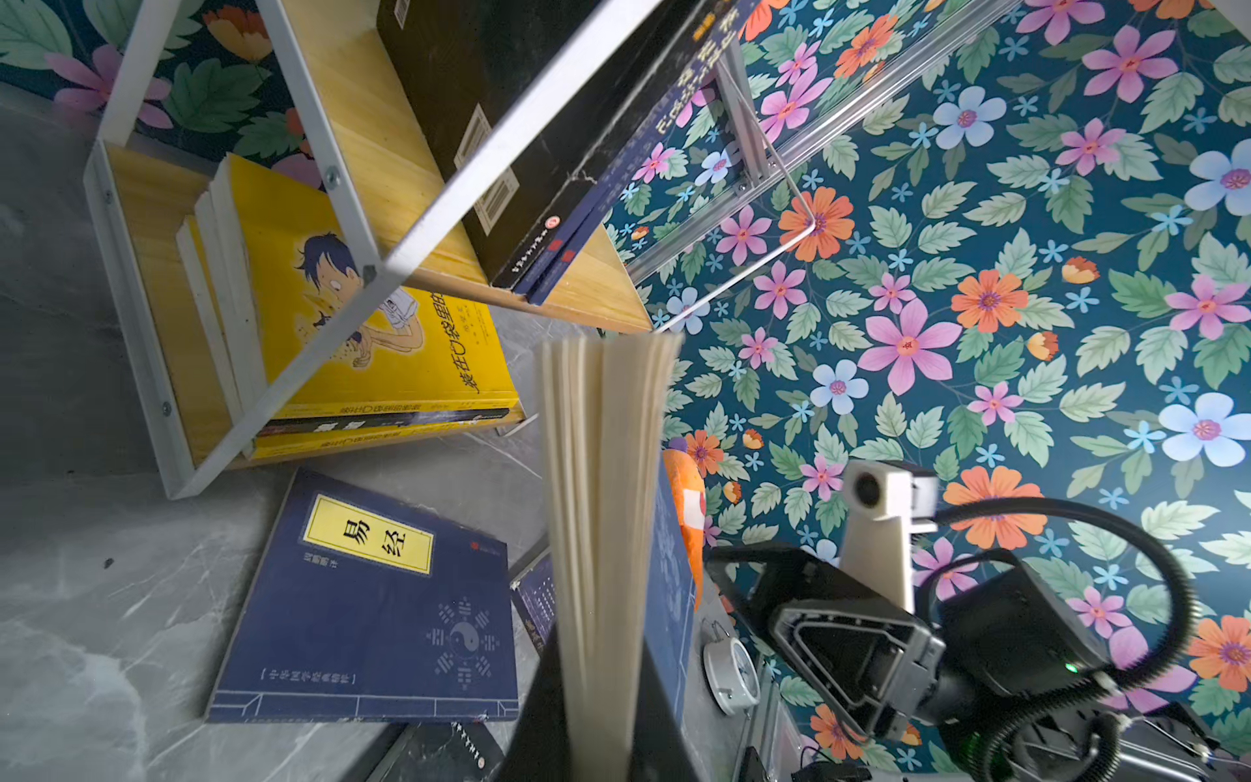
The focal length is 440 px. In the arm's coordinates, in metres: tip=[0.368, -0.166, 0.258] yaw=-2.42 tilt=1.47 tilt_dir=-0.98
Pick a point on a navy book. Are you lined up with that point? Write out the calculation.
Navy book: at (375, 620)
Spot straight below the gripper: below the picture
Gap right in the picture ~ 0.048 m
Gap up in the picture ~ 0.107 m
Picture right, in the arm's axes = (cos(yaw), sin(yaw)) = (cos(-2.42), sin(-2.42)) = (-0.751, -0.661)
Picture up, in the arm's axes = (-sin(yaw), cos(yaw)) = (0.661, -0.751)
Move = gap right * picture right + gap up * picture up = 0.048 * (-0.751, -0.661) + 0.107 * (0.661, -0.751) = (0.035, -0.112) m
New position = tip + move = (0.368, -0.166) + (0.035, -0.112) = (0.403, -0.278) m
Length of the move = sqrt(0.035**2 + (-0.112)**2) = 0.117 m
Lined up (within 0.02 m)? 0.117 >= 0.02, so no
